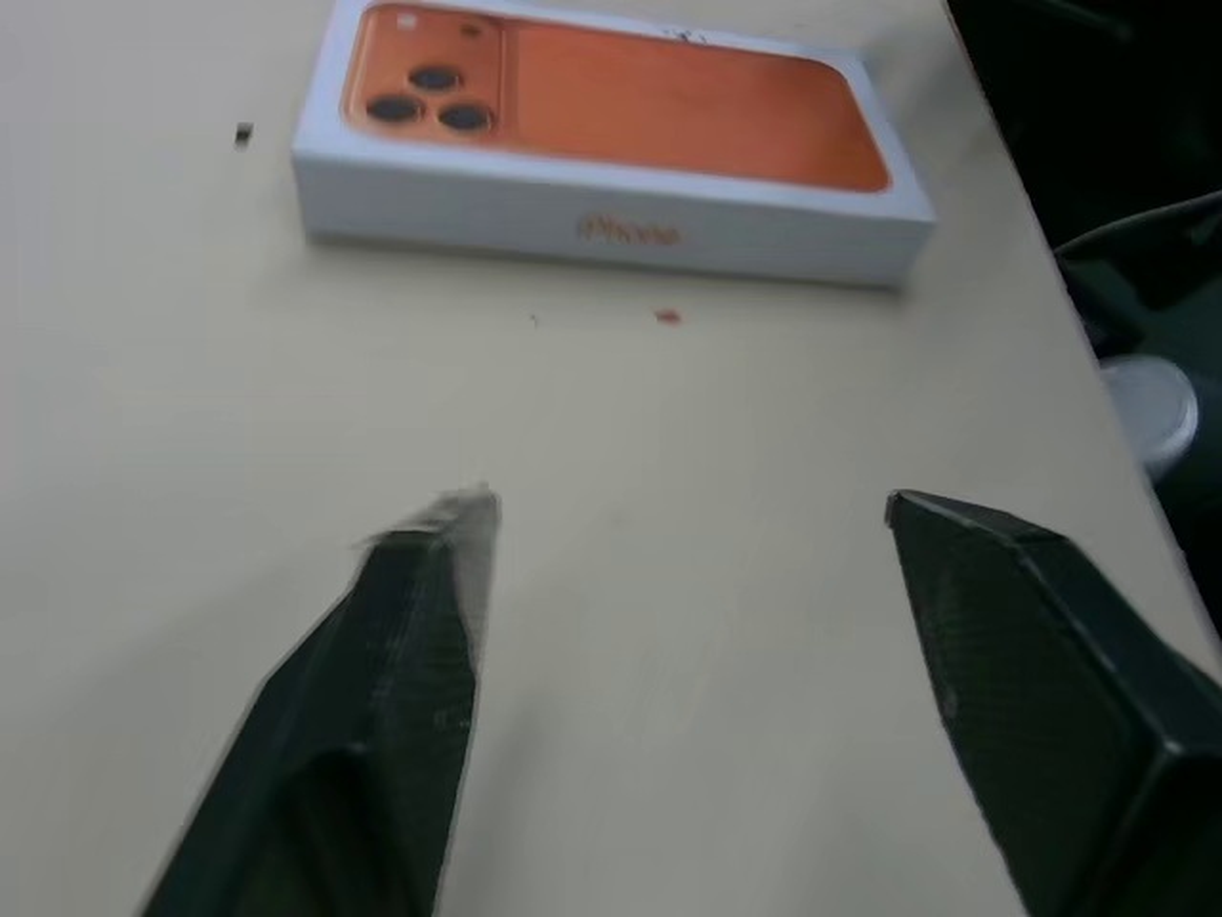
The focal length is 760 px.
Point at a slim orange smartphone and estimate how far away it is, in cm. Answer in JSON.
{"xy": [537, 86], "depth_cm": 22.8}
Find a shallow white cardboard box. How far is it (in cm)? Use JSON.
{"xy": [583, 195], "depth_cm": 21.0}
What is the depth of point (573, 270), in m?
0.218
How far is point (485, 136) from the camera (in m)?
0.210
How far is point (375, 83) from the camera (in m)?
0.216
